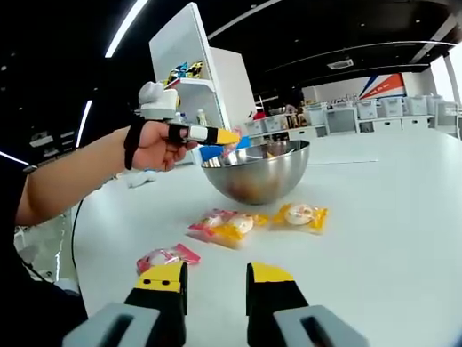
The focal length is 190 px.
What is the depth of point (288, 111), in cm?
249.2
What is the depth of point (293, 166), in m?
0.252
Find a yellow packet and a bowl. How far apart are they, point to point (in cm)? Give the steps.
Yellow packet: at (306, 217), depth ≈ 21.1 cm
Bowl: at (256, 174), depth ≈ 24.9 cm
Gap in the image plane ≈ 7.9 cm
Depth gap = 24.9 - 21.1 = 3.8 cm
Total distance = √(gap in the image plane² + depth gap²) = √(7.9² + 3.8²) = 8.8 cm
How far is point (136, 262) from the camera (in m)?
0.221
